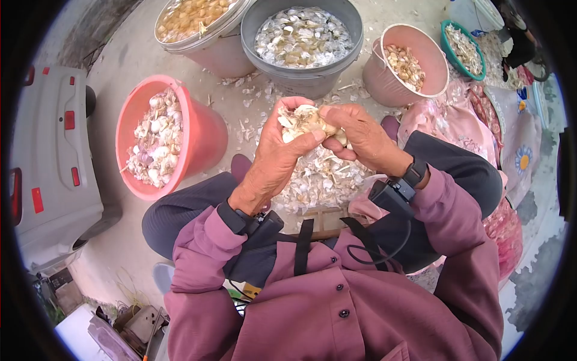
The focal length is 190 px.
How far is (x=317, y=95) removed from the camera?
0.618 meters

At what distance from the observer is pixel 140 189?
0.421 m

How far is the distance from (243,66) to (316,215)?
611mm

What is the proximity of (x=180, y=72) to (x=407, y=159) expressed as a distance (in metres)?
0.921

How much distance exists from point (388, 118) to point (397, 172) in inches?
19.82

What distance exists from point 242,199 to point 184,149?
0.255 metres

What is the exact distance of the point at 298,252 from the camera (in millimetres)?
370

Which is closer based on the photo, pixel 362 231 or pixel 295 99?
pixel 295 99

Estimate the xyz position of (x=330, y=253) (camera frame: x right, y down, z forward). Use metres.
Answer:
(0.079, 0.156, 0.333)

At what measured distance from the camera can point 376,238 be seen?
38.3 cm

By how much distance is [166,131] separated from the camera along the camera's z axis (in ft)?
1.403

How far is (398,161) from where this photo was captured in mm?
201

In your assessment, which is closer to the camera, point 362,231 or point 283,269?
point 283,269

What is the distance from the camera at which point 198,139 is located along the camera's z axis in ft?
1.467

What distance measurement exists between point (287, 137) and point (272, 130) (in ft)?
0.071

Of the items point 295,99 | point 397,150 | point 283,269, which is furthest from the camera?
point 283,269

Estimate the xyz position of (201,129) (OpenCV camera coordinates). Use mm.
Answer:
(-249, -123, 466)

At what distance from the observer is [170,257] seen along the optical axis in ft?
0.826

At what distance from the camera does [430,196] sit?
185 millimetres

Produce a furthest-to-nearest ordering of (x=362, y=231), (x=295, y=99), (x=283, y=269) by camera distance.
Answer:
(x=362, y=231)
(x=283, y=269)
(x=295, y=99)

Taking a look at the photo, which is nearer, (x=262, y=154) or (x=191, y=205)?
(x=262, y=154)

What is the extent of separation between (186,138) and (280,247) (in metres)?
0.326

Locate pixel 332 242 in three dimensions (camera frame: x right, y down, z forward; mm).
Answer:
(84, 139, 349)
